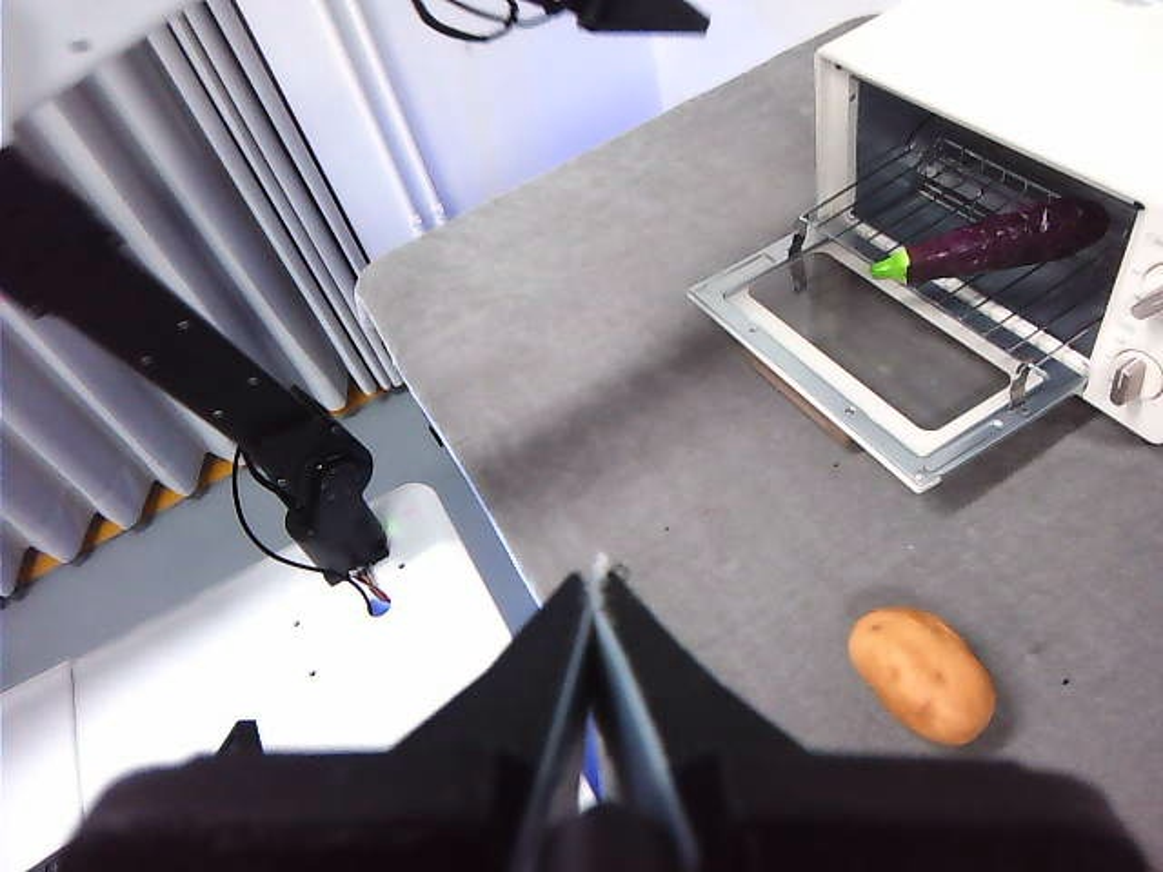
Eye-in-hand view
> Could you tell me the width of the eggplant in mm?
Around 40mm
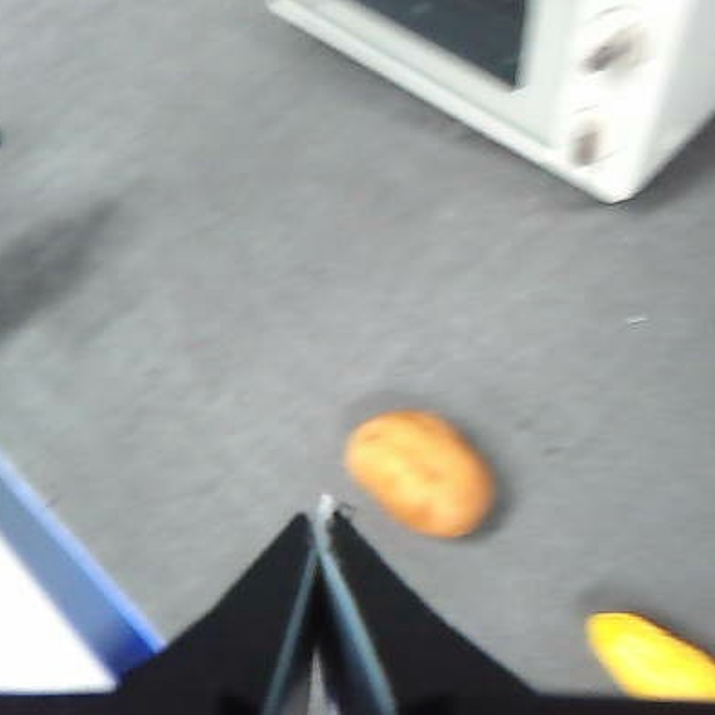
> Could you tell me the width of the potato in mm?
Around 64mm
